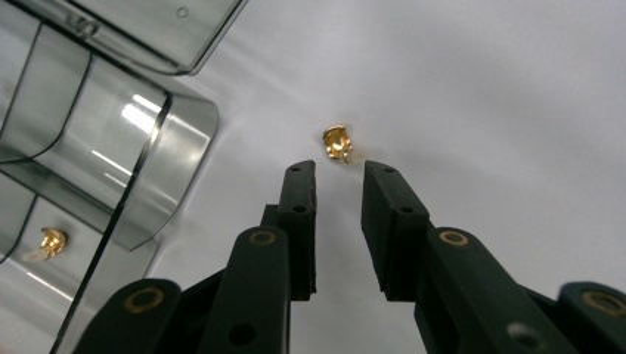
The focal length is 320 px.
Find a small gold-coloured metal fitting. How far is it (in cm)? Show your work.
Location: (335, 136)
Endpoints: (332, 126), (342, 159)
Size in pixels = sqrt((342 - 332)^2 + (159 - 126)^2) = 34 px
Real size ≈ 1.3 cm
Distance = focal length * real size / size in pixels = 320 * 1.3 / 34 = 12.2 cm
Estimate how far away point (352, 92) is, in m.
0.122
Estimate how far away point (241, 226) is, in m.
0.135
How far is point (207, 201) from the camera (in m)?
0.135
